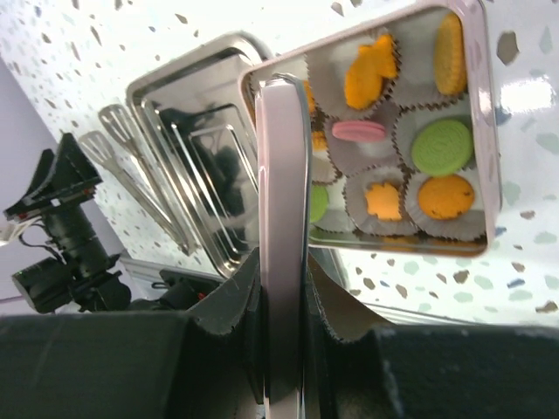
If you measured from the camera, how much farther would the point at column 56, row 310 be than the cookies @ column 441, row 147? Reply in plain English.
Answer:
My estimate is 262 mm.
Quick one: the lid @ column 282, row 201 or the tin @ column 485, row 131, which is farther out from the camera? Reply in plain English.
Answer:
I'd go with the tin.
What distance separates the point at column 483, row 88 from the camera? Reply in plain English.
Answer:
Maybe 226 mm.
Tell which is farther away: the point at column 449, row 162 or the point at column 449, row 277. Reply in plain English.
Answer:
The point at column 449, row 277 is the farther one.
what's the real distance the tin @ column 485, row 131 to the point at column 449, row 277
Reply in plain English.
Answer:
Somewhere around 173 mm.
